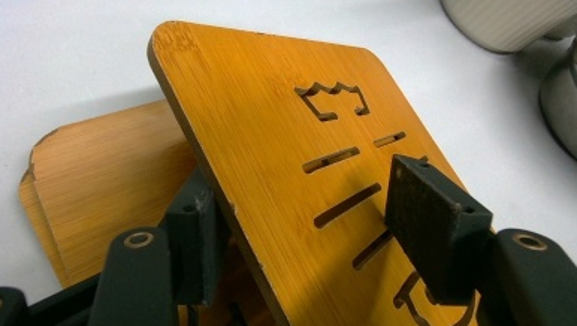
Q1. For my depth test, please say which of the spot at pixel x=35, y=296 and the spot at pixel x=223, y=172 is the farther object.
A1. spot at pixel x=35, y=296

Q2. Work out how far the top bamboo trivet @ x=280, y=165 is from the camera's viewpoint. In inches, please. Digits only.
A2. 3.2

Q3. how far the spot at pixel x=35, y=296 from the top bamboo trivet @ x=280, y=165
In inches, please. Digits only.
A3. 3.3

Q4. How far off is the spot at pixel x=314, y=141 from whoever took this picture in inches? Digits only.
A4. 3.7

